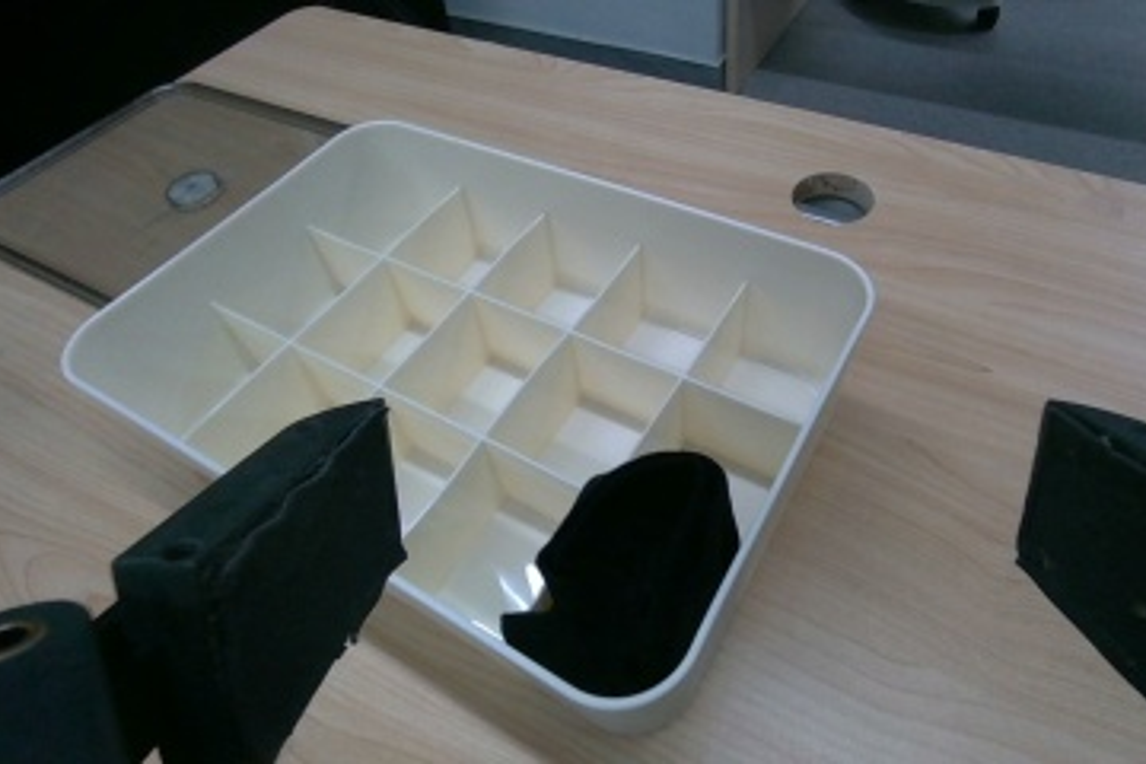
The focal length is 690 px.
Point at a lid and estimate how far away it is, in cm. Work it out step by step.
Location: (148, 176)
Endpoints: (17, 262), (277, 108)
Size in the image = √((277 - 17)² + (262 - 108)²) = 302 px
Real size ≈ 20.3 cm
Depth = focal length × real size / size in the image = 690 × 20.3 / 302 = 46.4 cm
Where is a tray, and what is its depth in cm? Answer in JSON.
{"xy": [841, 288], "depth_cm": 29.1}
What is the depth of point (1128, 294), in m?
0.363
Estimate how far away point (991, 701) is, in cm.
24.8
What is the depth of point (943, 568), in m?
0.279
